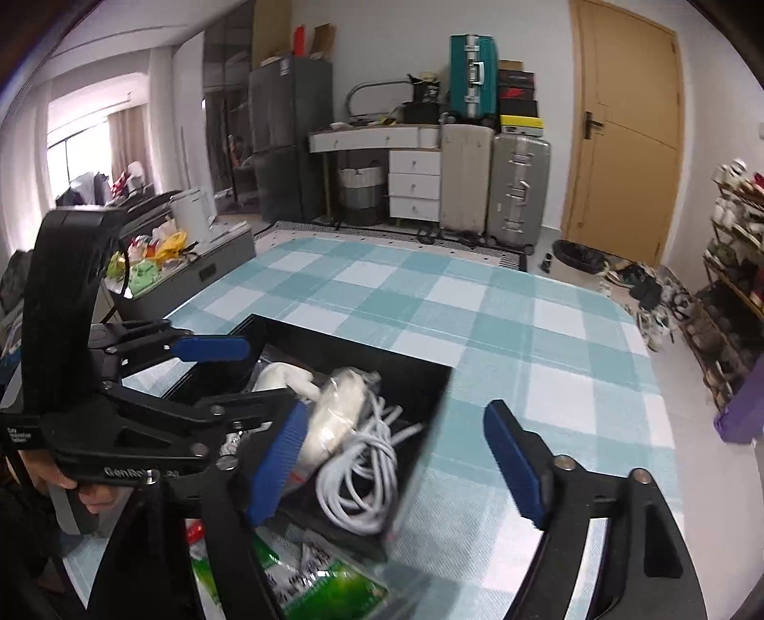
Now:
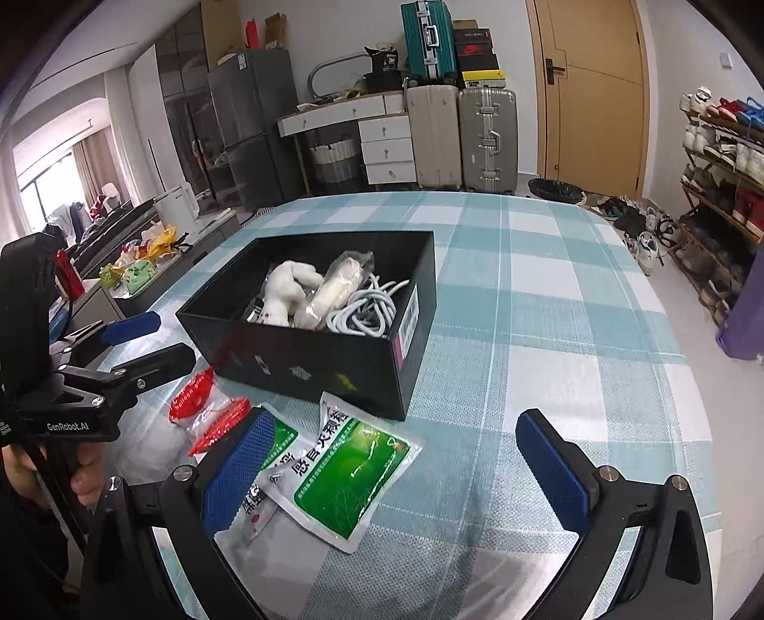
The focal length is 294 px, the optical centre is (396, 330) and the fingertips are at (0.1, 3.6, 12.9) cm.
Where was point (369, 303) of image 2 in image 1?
[367, 450]
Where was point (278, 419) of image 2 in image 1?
[260, 538]
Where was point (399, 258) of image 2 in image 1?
[412, 383]
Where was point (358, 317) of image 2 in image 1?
[353, 476]
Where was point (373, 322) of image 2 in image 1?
[368, 481]
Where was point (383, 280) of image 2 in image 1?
[388, 403]
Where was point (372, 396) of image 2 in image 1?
[357, 549]
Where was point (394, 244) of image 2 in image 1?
[407, 369]
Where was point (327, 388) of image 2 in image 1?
[311, 527]
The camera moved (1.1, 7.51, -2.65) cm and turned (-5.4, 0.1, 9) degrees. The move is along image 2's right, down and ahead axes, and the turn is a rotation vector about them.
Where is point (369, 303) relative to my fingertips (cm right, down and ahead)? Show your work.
Match in image 1: (367, 450)
Lens distortion: small
Without the rotation = (367, 450) rotated by (5.4, -0.1, -9) degrees = (384, 422)
Disparity in y = 422 − 303 = 119 px
Pixels from centre = 422 − 330 = 92 px
Depth = (focal length × move down − pixels from centre × move ahead) / disparity = (294 × 7.51 − 92 × (-2.65)) / 119 = (2207.94 − (-243.8)) / 119 = 2451.74 / 119 = 20.6 cm
Right of the camera = (x − centre x) × depth / focal length = (369 − 396) × 20.6 / 294 = -1.9 cm
Down from the camera = (y − centre y) × depth / focal length = (303 − 330) × 20.6 / 294 = -1.9 cm
From the fingertips = (right, down, depth) − fingertips = (-1.9, -1.9, 20.6) − (0.1, 3.6, 12.9) = (-2.0, -5.5, 7.7) cm
Between the fingers? no
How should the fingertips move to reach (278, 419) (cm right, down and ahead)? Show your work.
Match in image 1: (260, 538)
Lens distortion: too large to triangulate
Estimated depth ≈ 18.1 cm
Right of the camera ≈ -8.0 cm
Down from the camera ≈ 6.1 cm
From the fingertips = (right, down, depth) − fingertips = (-8.0, 6.1, 18.1) − (0.1, 3.6, 12.9) = (-8.1, 2.5, 5.2) cm
Between the fingers? no
